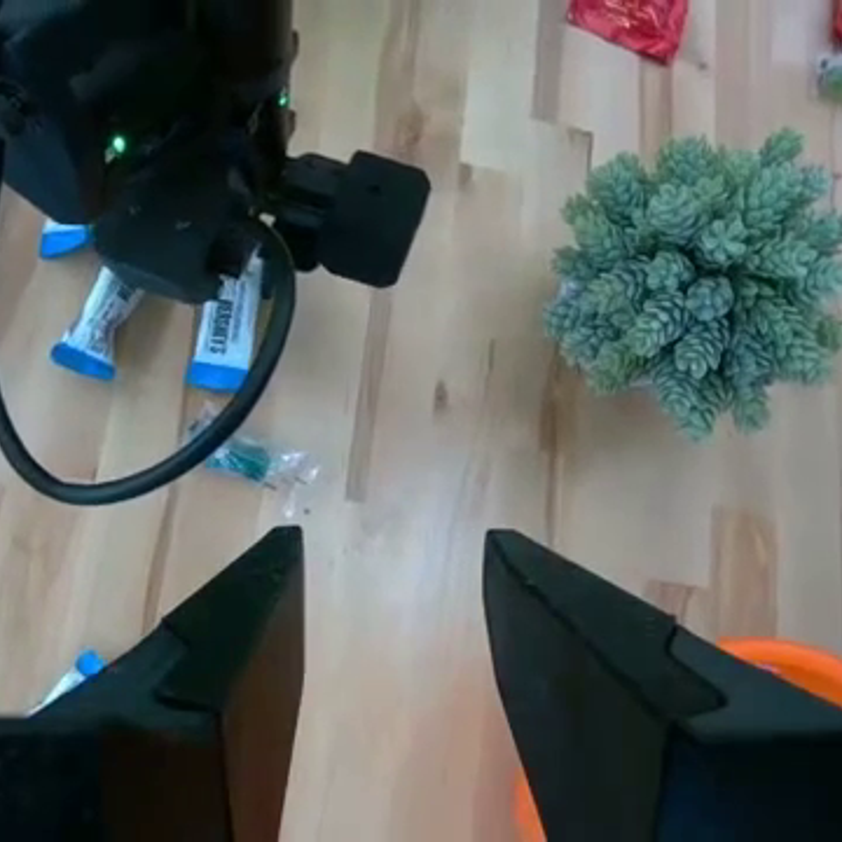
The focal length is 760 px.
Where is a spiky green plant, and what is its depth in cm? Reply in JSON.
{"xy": [705, 272], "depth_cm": 35.0}
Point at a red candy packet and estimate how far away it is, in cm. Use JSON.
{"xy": [646, 33], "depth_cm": 51.4}
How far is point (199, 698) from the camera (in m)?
0.060
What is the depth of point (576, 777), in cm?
7.6
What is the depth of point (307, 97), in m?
0.467
